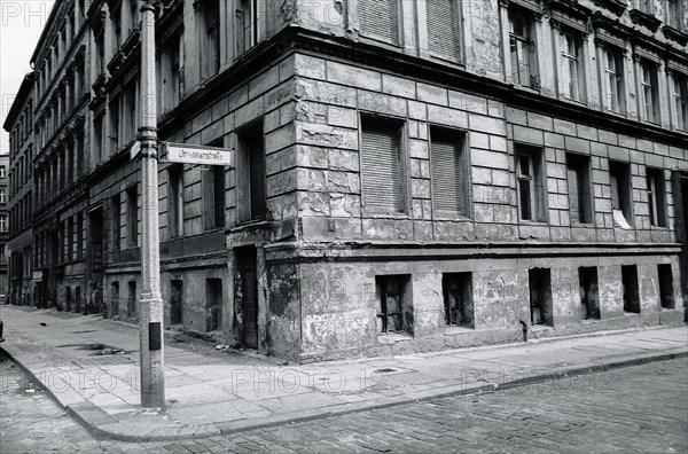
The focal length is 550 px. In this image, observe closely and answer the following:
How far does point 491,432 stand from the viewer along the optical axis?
6.01 m

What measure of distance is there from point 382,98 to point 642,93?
13.2 m

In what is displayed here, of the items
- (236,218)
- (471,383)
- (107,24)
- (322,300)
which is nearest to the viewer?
(471,383)

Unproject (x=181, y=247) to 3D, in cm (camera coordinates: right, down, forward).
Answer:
(-467, 58, 1589)

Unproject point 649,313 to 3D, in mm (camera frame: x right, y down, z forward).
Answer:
(10038, 2844, 18125)

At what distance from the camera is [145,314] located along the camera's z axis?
23.6 ft

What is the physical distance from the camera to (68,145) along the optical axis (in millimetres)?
30234

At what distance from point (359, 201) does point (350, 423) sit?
18.5 feet

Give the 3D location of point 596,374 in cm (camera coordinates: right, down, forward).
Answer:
(460, 268, 1003)

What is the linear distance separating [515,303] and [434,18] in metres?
7.37

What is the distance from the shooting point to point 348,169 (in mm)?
11289

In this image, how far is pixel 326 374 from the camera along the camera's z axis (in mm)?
9312

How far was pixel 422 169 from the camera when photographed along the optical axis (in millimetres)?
12578

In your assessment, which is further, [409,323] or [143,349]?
[409,323]

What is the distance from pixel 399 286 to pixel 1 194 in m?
72.0

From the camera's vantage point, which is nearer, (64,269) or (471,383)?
(471,383)

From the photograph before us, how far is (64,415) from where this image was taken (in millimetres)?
7297

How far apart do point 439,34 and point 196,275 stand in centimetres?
884

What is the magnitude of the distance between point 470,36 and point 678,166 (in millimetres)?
12062

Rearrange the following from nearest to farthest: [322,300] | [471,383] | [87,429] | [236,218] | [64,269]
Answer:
1. [87,429]
2. [471,383]
3. [322,300]
4. [236,218]
5. [64,269]

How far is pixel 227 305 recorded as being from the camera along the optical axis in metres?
13.0

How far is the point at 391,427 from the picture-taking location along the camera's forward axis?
635cm

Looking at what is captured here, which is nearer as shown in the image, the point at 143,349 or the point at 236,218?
the point at 143,349
